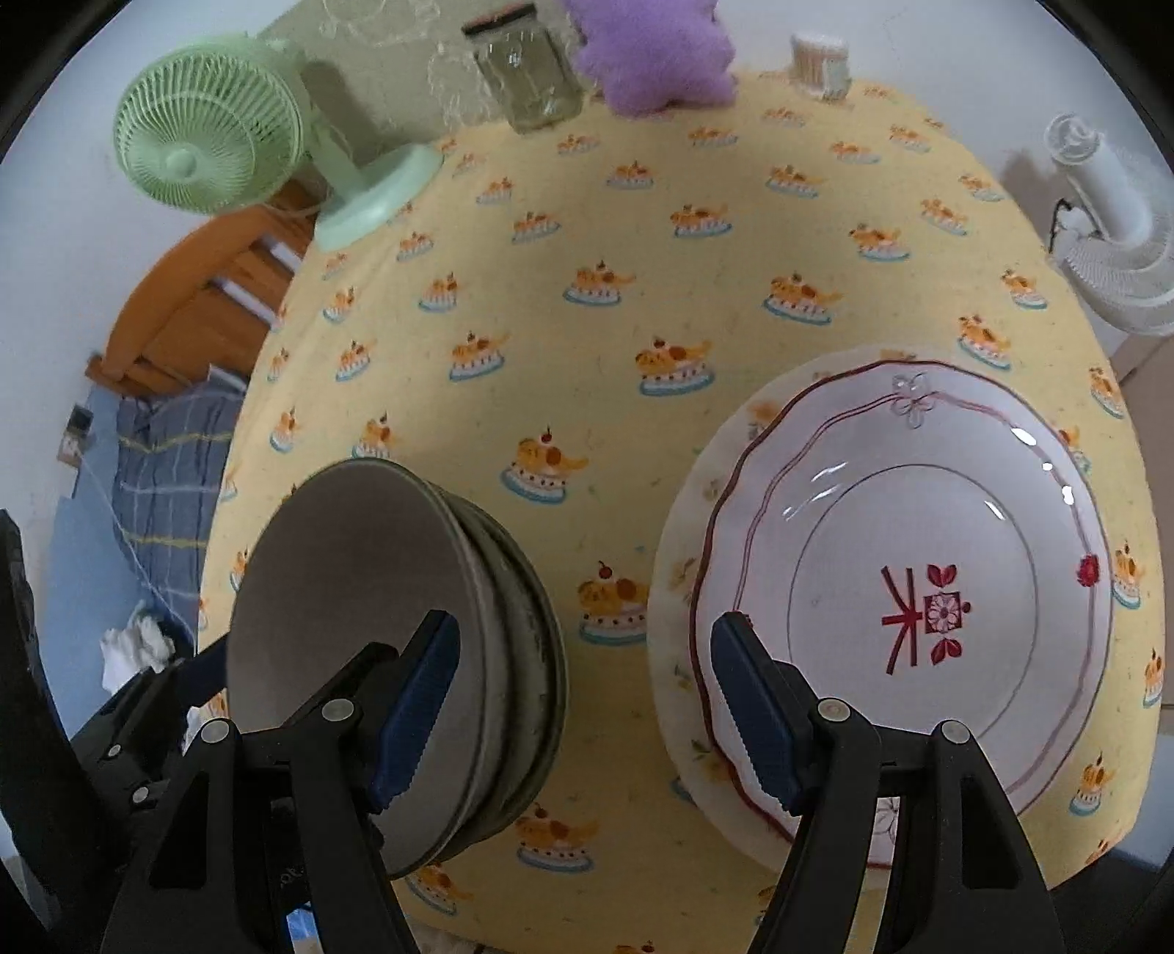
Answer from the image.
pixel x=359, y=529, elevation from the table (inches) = 3
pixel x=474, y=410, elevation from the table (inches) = 0
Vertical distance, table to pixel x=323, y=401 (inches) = 0
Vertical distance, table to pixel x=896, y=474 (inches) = 1
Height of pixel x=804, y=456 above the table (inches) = 2
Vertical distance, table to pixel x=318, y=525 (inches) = 3
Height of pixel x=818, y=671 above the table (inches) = 1
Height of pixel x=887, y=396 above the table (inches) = 2
